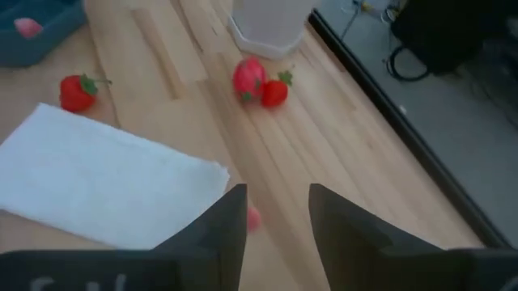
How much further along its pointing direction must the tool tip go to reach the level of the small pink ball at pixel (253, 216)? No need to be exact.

around 14 centimetres

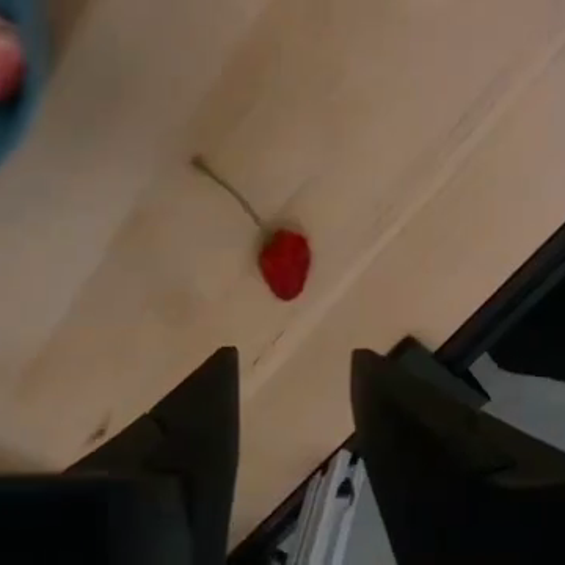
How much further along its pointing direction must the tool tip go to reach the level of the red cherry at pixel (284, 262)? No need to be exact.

around 9 centimetres

